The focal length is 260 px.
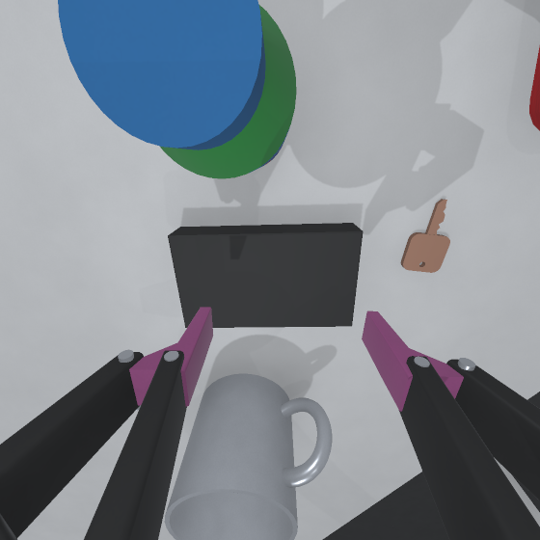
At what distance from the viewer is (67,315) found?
0.669ft

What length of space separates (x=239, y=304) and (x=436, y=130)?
15.5 centimetres

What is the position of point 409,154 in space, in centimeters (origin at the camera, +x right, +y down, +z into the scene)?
(8.2, -6.8, 15.2)

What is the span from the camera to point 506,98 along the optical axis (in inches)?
5.51

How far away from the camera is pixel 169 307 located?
0.20 meters

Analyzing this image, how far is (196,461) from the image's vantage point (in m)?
0.17

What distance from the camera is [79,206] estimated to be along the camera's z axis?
0.556ft

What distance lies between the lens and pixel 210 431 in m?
0.18

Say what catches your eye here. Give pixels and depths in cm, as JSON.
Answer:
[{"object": "box", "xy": [268, 274], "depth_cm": 16.0}, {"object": "key", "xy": [427, 245], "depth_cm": 17.0}, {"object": "bottle", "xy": [187, 77], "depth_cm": 4.0}, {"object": "mug", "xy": [244, 462], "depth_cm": 15.9}]

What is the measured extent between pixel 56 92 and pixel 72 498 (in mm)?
424

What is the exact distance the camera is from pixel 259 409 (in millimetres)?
195

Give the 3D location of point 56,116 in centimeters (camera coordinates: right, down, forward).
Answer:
(-12.4, -8.9, 14.9)

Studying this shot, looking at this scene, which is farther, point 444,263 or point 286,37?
point 444,263

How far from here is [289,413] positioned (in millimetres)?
205

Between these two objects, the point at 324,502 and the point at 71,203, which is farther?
the point at 324,502

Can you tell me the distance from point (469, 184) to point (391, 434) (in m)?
0.23

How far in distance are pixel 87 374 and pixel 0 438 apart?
148mm

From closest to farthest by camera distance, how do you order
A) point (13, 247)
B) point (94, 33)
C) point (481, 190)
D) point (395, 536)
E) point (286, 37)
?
point (94, 33), point (286, 37), point (481, 190), point (13, 247), point (395, 536)
